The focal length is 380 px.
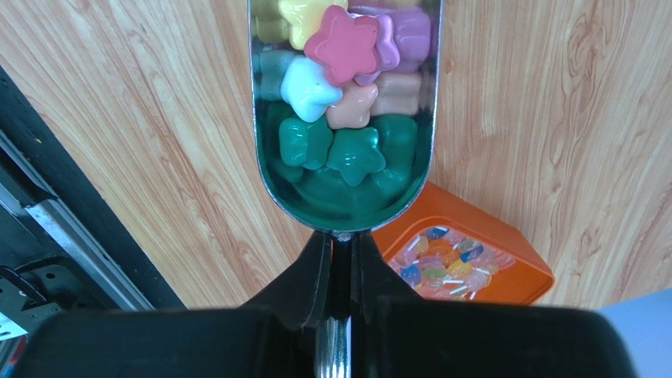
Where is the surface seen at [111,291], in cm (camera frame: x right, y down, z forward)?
(-19.7, 9.0, 33.6)

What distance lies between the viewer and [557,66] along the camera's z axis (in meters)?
0.281

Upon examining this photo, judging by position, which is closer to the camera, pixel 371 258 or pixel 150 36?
pixel 371 258

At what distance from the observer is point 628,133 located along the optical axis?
13.23 inches

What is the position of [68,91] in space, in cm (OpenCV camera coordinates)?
(-15.9, -5.8, 22.8)

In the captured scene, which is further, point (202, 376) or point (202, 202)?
point (202, 202)

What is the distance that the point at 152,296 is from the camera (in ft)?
1.225

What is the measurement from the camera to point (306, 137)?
0.110 metres

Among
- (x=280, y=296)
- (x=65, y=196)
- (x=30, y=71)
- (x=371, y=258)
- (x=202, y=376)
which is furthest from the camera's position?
(x=65, y=196)

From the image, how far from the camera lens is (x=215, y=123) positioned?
0.259 m

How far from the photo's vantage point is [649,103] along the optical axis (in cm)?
32.0

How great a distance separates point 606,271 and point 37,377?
576mm

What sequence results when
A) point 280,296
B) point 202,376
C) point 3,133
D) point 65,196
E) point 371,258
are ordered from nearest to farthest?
point 202,376
point 280,296
point 371,258
point 3,133
point 65,196

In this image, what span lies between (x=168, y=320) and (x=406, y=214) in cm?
26.4

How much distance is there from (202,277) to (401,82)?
0.292 metres

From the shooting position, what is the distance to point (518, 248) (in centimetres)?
33.7

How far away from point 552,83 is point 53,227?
390 millimetres

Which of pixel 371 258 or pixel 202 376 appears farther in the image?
pixel 371 258

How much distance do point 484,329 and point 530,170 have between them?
0.350 m

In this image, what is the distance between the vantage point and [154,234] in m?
0.305

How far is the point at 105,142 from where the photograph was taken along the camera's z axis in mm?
252

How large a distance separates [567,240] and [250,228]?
33.9 centimetres

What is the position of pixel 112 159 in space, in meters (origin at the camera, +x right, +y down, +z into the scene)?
(-0.151, -0.020, 0.259)
